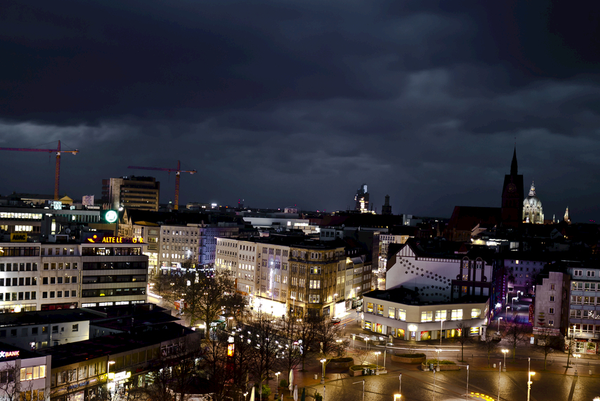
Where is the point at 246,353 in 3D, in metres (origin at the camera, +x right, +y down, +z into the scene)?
(-6.53, 18.80, 68.78)

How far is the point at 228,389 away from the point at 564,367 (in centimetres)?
4951

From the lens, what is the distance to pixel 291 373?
59.1 meters

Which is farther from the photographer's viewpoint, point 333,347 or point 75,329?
point 333,347

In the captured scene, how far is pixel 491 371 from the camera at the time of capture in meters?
73.2

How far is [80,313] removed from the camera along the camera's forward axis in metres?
70.8

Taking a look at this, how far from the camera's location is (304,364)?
72456 millimetres

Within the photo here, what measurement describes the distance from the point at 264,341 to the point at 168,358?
12950 millimetres

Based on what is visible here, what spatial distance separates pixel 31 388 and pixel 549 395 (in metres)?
53.7

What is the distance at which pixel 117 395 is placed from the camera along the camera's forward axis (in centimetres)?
4994

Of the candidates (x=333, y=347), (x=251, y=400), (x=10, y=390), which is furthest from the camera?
(x=333, y=347)

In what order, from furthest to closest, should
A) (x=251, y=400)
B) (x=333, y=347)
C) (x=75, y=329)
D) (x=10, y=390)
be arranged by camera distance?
(x=333, y=347) → (x=75, y=329) → (x=251, y=400) → (x=10, y=390)

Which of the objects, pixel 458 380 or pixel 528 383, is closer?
pixel 528 383

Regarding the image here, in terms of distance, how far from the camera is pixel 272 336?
256 ft

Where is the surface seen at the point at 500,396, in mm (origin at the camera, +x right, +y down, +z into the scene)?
(22018, 21579, 62035)

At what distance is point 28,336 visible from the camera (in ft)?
197

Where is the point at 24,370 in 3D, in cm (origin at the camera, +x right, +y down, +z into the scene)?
(-2248, 1390, 4555)

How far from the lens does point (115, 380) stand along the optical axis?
173 feet

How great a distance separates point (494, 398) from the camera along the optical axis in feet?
200

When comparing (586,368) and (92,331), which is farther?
(586,368)

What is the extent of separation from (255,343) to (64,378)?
1109 inches

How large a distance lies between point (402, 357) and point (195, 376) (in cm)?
3301

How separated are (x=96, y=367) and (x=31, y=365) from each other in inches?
262
